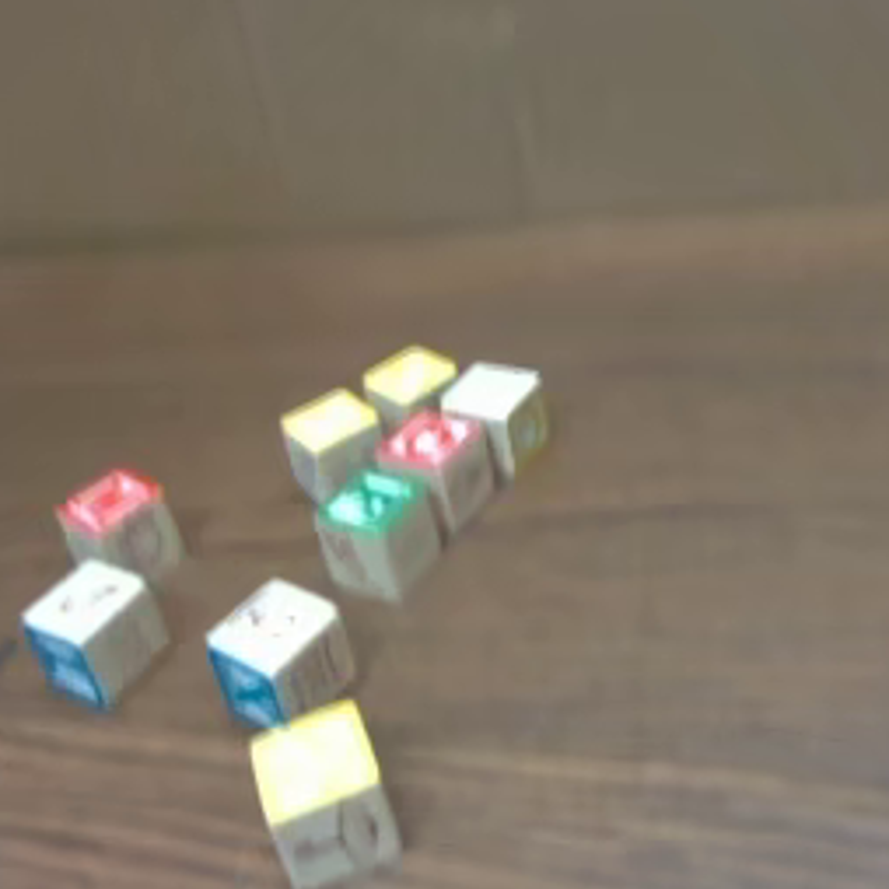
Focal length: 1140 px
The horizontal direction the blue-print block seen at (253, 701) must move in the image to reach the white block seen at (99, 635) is left.
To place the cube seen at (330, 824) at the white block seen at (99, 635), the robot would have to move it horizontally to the left in the image.
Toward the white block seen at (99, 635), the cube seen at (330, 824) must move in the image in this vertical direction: up.
